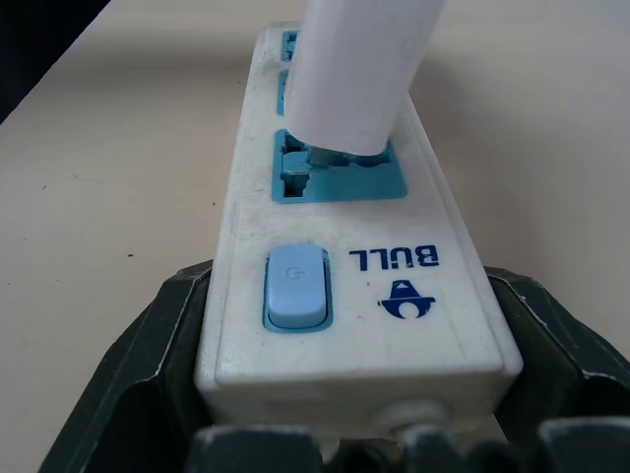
Set the gripper width for the pale blue switch: how wide is it in cm?
Answer: 1.0cm
How far is the charger from where the picture was taken?
A. 6.9cm
B. 12.4cm
Answer: A
